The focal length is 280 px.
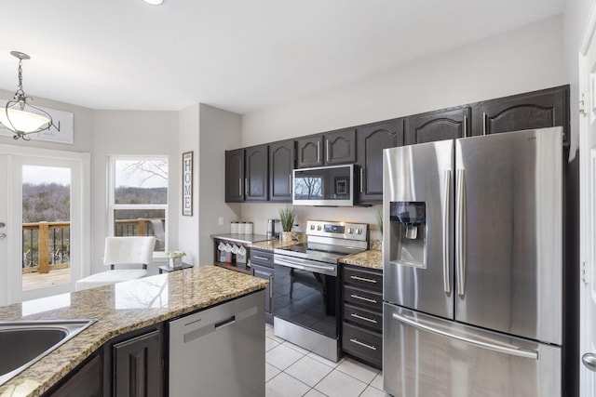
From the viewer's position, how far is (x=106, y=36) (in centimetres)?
224

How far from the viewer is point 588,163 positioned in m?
1.24

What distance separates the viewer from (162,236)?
4.19 m

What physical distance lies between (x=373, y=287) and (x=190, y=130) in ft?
10.5

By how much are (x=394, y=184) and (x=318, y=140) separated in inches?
47.4

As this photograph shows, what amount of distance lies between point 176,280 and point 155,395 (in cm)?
65

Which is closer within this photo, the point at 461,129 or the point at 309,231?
the point at 461,129

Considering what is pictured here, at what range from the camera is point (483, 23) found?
2.10m

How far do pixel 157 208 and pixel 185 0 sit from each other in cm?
307

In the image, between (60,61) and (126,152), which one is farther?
(126,152)

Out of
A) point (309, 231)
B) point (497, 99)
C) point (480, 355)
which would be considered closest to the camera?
point (480, 355)

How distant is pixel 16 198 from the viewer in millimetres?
3457

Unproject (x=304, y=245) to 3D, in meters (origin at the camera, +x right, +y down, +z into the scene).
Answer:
(0.08, 0.53, 3.14)

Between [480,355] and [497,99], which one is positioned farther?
[497,99]

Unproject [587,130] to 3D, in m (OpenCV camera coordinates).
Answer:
(1.30, -0.31, 1.26)

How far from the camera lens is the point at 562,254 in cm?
144

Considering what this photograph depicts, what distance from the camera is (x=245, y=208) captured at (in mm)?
4242

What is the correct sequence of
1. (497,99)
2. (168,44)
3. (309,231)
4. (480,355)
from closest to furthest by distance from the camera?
(480,355), (497,99), (168,44), (309,231)

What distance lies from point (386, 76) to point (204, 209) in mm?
2769

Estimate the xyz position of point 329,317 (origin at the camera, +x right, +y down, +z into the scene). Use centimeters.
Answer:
(28, 107, 250)

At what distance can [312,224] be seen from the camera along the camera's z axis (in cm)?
331

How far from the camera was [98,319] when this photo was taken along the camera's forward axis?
1186mm

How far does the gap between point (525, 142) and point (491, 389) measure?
1.42 meters
